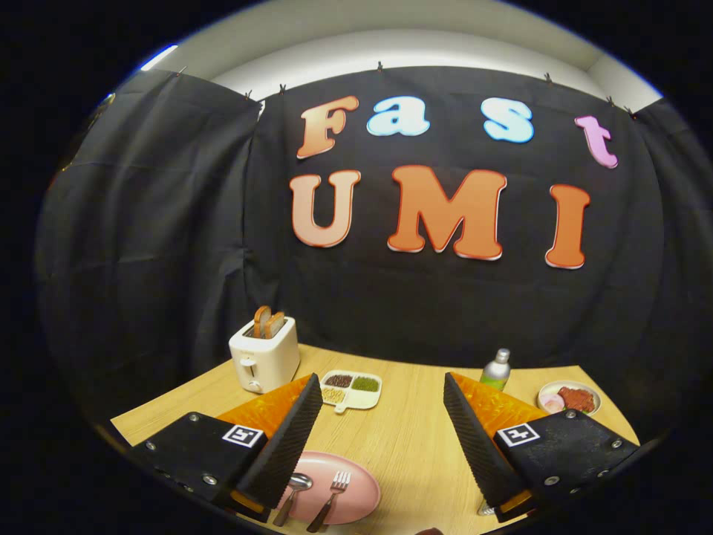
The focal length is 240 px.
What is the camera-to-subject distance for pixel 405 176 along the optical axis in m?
0.746

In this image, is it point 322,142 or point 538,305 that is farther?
point 322,142

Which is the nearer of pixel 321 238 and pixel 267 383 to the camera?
pixel 267 383

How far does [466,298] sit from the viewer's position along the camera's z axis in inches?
28.82

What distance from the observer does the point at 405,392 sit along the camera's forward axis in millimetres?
557

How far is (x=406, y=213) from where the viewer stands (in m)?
0.769

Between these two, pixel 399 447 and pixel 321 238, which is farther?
pixel 321 238

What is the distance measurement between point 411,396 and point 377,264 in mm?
502

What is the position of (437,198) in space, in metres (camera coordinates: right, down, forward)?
(0.251, -0.257, 0.718)

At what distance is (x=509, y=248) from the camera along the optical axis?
64.9 cm

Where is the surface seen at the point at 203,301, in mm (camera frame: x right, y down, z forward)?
(-656, 153, 883)

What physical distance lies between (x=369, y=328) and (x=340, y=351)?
0.198 metres

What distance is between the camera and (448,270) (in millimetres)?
744

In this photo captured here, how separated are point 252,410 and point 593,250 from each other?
3.085ft

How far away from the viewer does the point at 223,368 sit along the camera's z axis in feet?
2.005

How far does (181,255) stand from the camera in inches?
30.93

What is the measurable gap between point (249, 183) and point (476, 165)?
3.066 feet
